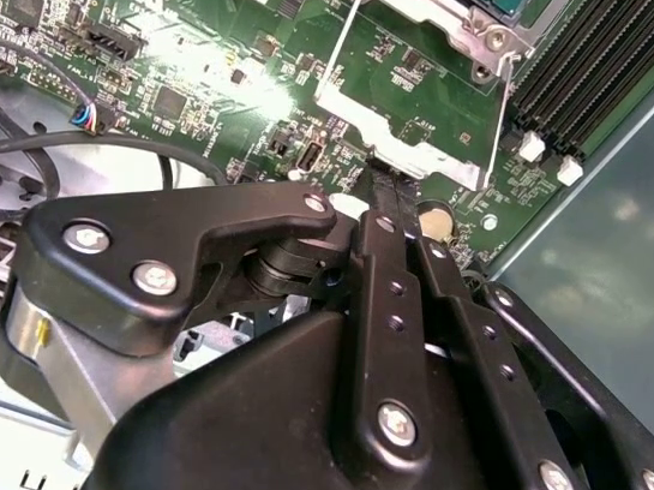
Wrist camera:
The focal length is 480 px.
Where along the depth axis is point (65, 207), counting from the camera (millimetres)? 75
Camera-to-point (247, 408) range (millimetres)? 63
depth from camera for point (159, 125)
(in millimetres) 196
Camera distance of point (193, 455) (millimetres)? 54
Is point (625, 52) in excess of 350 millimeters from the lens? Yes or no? no
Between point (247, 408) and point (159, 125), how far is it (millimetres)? 162
